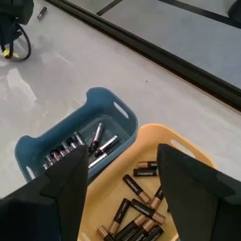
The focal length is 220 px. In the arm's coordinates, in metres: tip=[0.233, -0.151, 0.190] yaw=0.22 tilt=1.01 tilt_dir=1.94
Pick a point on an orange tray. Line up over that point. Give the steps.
Orange tray: pixel (107, 196)
Where the gripper would land: (148, 224)
Gap right in the picture ≈ -0.048 m
Gap up in the picture ≈ 0.036 m
Picture right, in the arm's axes = (cos(yaw), sin(yaw)) = (cos(0.22), sin(0.22)) = (0.976, 0.218)
Picture up, in the arm's axes = (-sin(yaw), cos(yaw)) = (-0.218, 0.976)
Move = gap right × picture right + gap up × picture up = -0.048 × (0.976, 0.218) + 0.036 × (-0.218, 0.976) = (-0.055, 0.025) m
Target = tip + move = (0.233, -0.151) + (-0.055, 0.025) = (0.178, -0.126) m
Length of the move = √((-0.055)² + 0.025²) = 0.060 m
Lined up before moving (within 0.02 m)? 0.060 ≥ 0.02, so no
